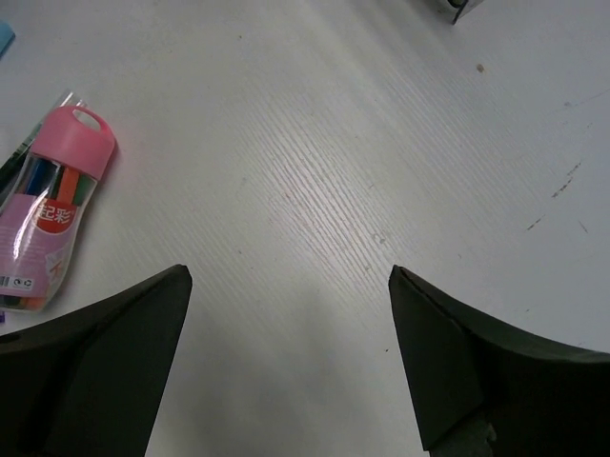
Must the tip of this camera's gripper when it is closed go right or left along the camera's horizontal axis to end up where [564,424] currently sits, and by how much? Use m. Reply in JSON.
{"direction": "right", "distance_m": 0.046}

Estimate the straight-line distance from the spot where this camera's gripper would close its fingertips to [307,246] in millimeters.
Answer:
118

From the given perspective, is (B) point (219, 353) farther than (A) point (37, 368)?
Yes

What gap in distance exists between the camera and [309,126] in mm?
278

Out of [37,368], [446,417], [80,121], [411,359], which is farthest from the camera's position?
[80,121]

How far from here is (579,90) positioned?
0.290m

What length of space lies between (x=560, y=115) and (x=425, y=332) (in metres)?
0.270

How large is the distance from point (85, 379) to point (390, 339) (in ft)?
0.705

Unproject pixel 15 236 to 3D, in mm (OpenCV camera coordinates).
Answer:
(-173, 1, 220)

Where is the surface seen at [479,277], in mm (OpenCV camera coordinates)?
(126, 31, 269)

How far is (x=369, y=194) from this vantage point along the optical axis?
273 millimetres

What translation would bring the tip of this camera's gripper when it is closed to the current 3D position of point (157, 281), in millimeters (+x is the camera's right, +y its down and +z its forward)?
(-43, -1, -26)

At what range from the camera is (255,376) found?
0.837 ft

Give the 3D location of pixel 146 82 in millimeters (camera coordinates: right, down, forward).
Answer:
(-119, -114, 277)

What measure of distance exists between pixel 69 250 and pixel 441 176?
26.4 cm

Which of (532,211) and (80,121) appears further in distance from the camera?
(532,211)

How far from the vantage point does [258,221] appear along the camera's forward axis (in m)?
0.268

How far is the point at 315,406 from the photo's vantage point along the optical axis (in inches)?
10.01

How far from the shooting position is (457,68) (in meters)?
0.288

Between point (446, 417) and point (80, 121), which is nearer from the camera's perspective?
point (446, 417)

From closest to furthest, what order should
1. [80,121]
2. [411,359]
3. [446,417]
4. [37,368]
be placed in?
[37,368], [446,417], [411,359], [80,121]

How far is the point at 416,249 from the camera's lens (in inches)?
10.61

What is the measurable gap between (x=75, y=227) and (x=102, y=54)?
13.5 cm

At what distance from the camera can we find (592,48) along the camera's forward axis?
29.4cm

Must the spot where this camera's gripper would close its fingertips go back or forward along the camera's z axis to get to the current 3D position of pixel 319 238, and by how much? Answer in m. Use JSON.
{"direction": "forward", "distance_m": 0.119}

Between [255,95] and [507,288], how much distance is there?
233 mm
